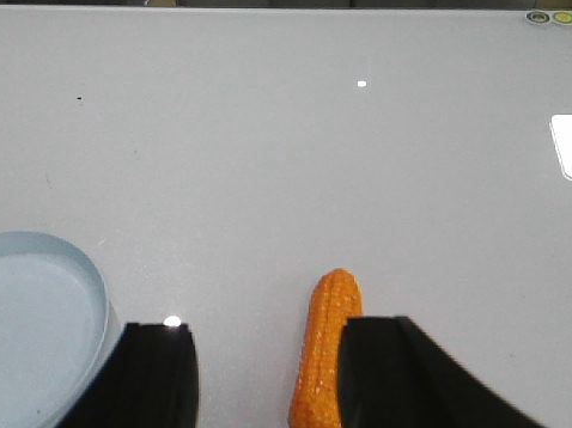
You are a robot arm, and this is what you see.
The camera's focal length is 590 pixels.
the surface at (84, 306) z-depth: 465 mm
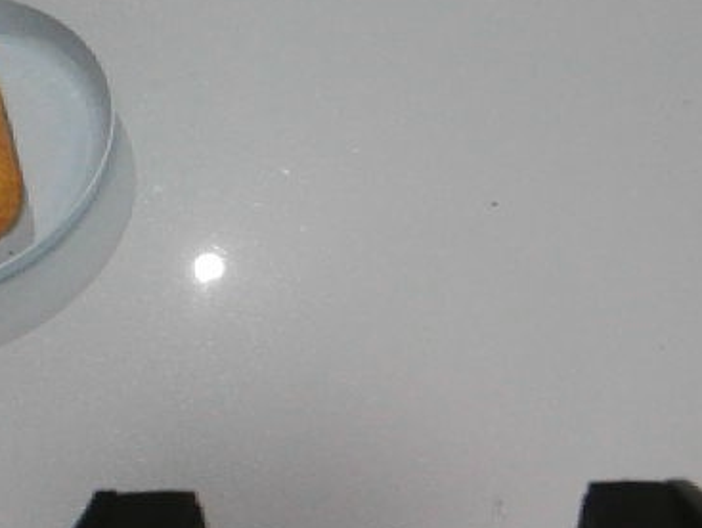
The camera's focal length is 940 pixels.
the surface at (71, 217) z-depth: 445 mm
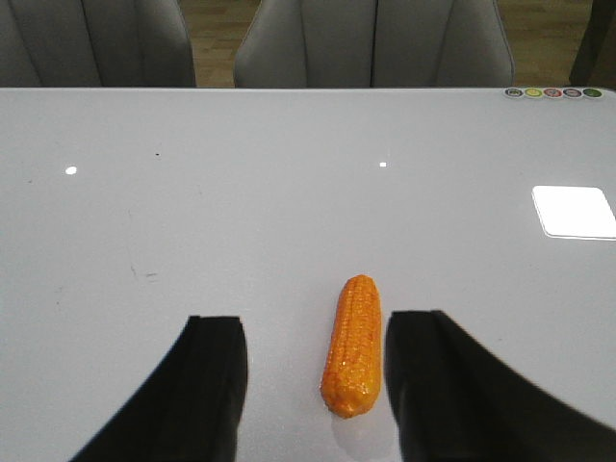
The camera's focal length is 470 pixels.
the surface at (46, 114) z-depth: 755 mm
